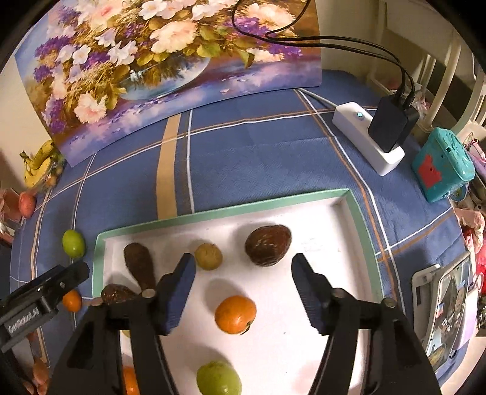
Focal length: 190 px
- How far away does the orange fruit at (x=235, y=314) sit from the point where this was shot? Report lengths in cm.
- Roughly 12.2 cm.
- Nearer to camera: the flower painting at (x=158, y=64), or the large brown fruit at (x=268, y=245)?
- The large brown fruit, it seems.
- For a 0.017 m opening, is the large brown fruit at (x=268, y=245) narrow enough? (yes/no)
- no
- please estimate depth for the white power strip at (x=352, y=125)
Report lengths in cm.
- Depth: 19.6 cm.
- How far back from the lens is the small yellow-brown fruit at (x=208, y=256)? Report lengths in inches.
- That's 6.1 in.
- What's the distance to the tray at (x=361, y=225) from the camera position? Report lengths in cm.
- Close to 14.3 cm.
